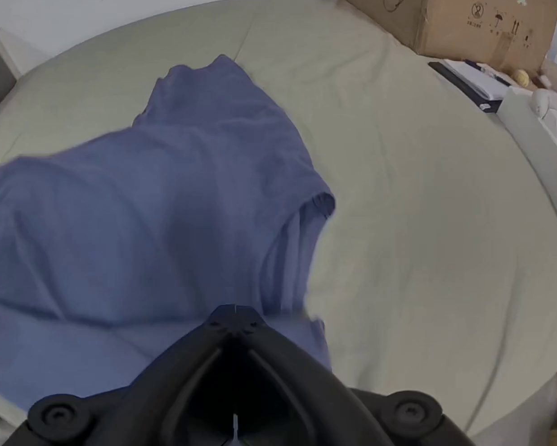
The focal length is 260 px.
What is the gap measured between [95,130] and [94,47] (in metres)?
0.603

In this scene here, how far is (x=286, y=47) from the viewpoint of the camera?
417mm

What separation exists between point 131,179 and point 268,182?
0.460 feet

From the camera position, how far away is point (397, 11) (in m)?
0.434

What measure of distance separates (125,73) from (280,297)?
1.779 feet

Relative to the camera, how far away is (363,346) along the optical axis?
0.185 m

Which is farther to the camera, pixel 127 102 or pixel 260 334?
pixel 127 102

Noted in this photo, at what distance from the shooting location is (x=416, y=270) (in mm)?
214

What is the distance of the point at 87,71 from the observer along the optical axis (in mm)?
461

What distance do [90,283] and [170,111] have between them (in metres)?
0.227

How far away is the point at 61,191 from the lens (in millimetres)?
226

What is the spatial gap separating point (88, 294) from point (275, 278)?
0.165 metres

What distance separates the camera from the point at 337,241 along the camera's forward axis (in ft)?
0.753

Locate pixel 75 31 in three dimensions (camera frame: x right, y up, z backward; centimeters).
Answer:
(-80.4, 78.9, -61.1)

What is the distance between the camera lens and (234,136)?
0.814ft

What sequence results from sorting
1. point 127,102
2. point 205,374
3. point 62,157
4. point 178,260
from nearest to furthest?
point 205,374 < point 178,260 < point 62,157 < point 127,102

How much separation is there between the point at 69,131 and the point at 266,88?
355 millimetres

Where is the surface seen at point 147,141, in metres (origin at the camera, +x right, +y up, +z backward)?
(-0.146, 0.092, -0.251)

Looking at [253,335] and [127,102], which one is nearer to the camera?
[253,335]

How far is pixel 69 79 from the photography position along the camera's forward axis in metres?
0.455

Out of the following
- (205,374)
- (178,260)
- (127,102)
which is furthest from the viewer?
(127,102)

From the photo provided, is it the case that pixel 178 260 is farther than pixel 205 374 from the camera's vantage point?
Yes

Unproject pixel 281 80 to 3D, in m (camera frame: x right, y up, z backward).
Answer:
(0.011, 0.218, -0.356)
